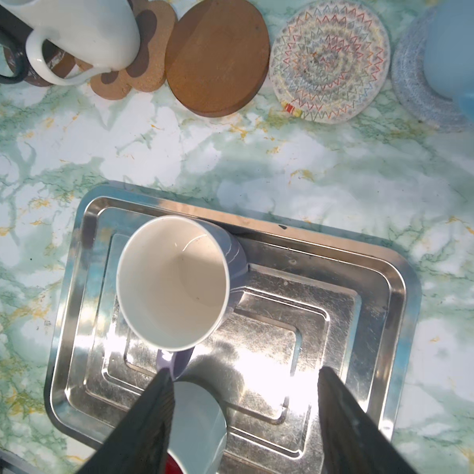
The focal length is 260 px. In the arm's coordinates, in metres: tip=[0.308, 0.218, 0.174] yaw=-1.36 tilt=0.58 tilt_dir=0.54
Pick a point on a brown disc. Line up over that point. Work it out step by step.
Brown disc: pixel (219, 45)
Spot straight below the gripper: (272, 302)
Offset right in the picture ≈ -0.054 m
Offset up in the picture ≈ 0.240 m
Picture right, in the arm's axes = (cos(yaw), sin(yaw)) = (cos(-1.36), sin(-1.36)) = (0.209, -0.978)
Picture up, in the arm's axes = (-sin(yaw), cos(yaw)) = (0.978, 0.209)
Move = offset right × picture right + offset up × picture up = -0.054 × (0.209, -0.978) + 0.240 × (0.978, 0.209) = (0.223, 0.103) m
New position = tip + move = (0.308, 0.218) + (0.223, 0.103) = (0.531, 0.321) m
Length of the move = √(0.223² + 0.103²) = 0.246 m
Lined up before the move (within 0.02 m)? 0.246 ≥ 0.02, so no
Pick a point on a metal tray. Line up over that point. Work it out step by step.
Metal tray: pixel (329, 303)
Spot straight below the gripper: (272, 302)
Offset right in the picture ≈ 0.052 m
Offset up in the picture ≈ 0.002 m
Picture right, in the arm's axes = (cos(yaw), sin(yaw)) = (cos(-1.36), sin(-1.36)) = (0.209, -0.978)
Picture up, in the arm's axes = (-sin(yaw), cos(yaw)) = (0.978, 0.209)
Move = offset right × picture right + offset up × picture up = 0.052 × (0.209, -0.978) + 0.002 × (0.978, 0.209) = (0.013, -0.050) m
New position = tip + move = (0.308, 0.218) + (0.013, -0.050) = (0.321, 0.168) m
Length of the move = √(0.013² + (-0.050)²) = 0.052 m
Lined up before the move (within 0.02 m)? 0.052 ≥ 0.02, so no
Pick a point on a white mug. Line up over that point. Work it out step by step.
White mug: pixel (92, 28)
Spot straight below the gripper: (272, 302)
Offset right in the picture ≈ -0.149 m
Offset up in the picture ≈ 0.221 m
Picture right, in the arm's axes = (cos(yaw), sin(yaw)) = (cos(-1.36), sin(-1.36)) = (0.209, -0.978)
Picture up, in the arm's axes = (-sin(yaw), cos(yaw)) = (0.978, 0.209)
Move = offset right × picture right + offset up × picture up = -0.149 × (0.209, -0.978) + 0.221 × (0.978, 0.209) = (0.185, 0.192) m
New position = tip + move = (0.308, 0.218) + (0.185, 0.192) = (0.493, 0.410) m
Length of the move = √(0.185² + 0.192²) = 0.267 m
Lined up before the move (within 0.02 m)? 0.267 ≥ 0.02, so no
